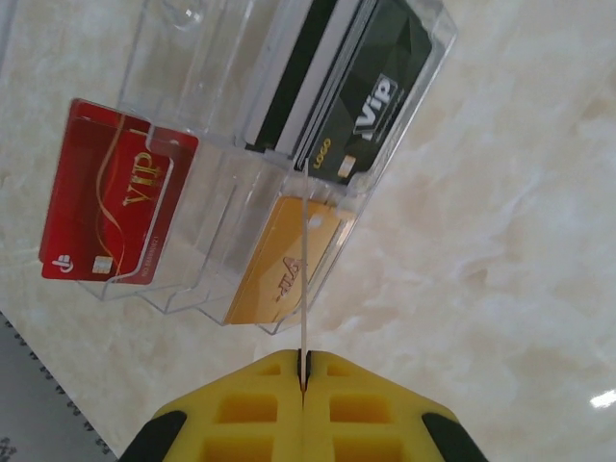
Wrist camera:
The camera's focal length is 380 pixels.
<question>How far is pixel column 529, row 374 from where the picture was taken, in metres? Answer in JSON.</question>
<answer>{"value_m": 0.202}</answer>
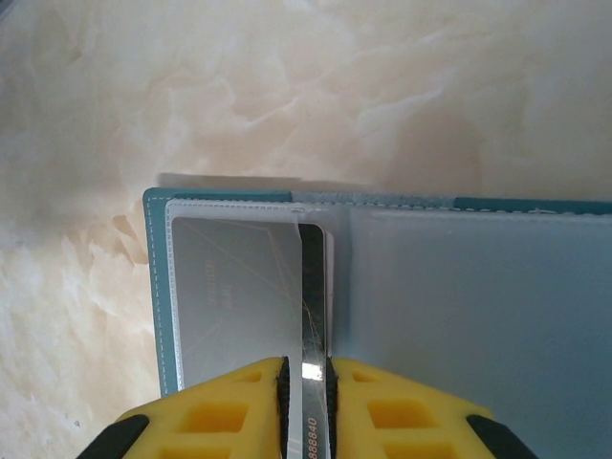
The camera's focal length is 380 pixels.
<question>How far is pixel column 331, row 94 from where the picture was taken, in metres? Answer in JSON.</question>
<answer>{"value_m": 0.099}</answer>
